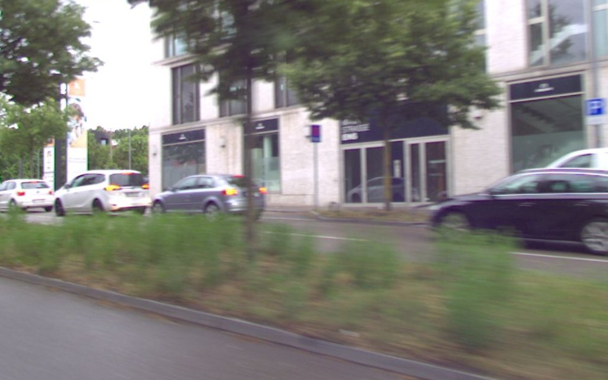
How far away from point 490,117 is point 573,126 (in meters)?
3.95

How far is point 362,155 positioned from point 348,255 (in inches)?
840

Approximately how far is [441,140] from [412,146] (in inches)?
59.9

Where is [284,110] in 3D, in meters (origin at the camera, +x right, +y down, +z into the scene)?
(-0.91, -3.67, 28.82)

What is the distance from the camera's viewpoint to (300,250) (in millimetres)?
8673

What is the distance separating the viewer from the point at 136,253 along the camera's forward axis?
9144 mm

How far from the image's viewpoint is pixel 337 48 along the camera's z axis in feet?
27.9

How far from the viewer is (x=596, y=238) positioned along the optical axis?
10.2 m

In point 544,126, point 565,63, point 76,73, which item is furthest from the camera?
point 544,126

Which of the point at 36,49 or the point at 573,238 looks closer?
the point at 573,238

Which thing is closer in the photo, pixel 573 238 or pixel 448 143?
pixel 573 238

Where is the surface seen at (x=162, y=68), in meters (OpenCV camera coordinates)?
(-8.39, -7.01, 35.58)

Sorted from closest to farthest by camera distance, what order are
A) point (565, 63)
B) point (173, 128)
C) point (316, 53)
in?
point (316, 53), point (565, 63), point (173, 128)

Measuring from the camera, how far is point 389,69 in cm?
1562

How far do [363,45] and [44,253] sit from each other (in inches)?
244

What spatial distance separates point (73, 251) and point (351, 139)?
17.5m

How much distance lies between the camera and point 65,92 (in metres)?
14.9

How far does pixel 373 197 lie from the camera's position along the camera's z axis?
2910cm

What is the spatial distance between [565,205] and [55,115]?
29.2m

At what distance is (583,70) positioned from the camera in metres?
20.0

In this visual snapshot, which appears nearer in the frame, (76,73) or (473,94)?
(76,73)

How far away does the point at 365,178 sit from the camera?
84.6 feet

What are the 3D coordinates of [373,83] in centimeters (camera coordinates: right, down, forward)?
(197, -297, 1727)
